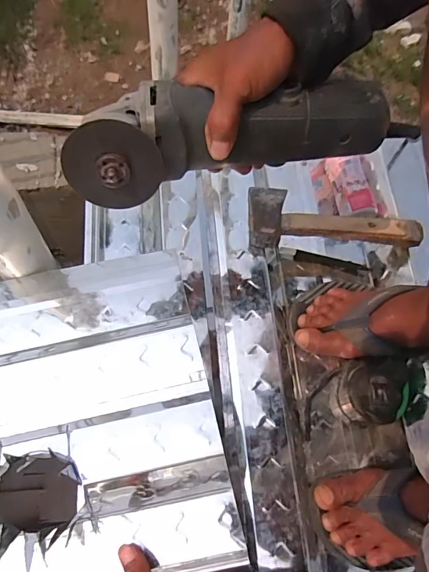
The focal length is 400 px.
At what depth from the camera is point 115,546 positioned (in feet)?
1.192

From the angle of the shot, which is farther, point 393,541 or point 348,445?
point 348,445

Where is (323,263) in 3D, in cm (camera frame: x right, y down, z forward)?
(15.7, -2.8, 61.0)

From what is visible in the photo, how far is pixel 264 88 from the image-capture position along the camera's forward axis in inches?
13.23

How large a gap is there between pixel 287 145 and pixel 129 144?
13.7 cm

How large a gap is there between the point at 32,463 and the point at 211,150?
33.5 cm

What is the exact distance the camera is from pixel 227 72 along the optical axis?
329mm

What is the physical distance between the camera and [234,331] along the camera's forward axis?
503 millimetres

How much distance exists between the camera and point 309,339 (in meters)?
0.525

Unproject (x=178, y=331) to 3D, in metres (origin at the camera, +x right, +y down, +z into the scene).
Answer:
(-0.040, 0.052, 0.420)

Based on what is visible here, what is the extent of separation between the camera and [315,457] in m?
0.483

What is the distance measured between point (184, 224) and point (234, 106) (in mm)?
244

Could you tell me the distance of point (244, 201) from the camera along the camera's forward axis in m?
0.590

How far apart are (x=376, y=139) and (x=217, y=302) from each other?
0.245 metres

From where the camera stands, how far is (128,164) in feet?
1.120

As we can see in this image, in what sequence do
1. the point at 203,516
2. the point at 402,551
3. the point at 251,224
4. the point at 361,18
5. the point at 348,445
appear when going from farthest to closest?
1. the point at 251,224
2. the point at 348,445
3. the point at 402,551
4. the point at 203,516
5. the point at 361,18

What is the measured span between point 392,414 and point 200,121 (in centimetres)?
38.9

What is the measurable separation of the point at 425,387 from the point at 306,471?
189 mm

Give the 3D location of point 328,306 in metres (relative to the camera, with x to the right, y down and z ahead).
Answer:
(0.148, 0.032, 0.541)

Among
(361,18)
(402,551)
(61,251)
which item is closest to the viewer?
(361,18)

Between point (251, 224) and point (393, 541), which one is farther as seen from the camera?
point (251, 224)

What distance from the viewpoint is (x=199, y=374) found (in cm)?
40.4

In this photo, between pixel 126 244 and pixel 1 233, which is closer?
pixel 1 233
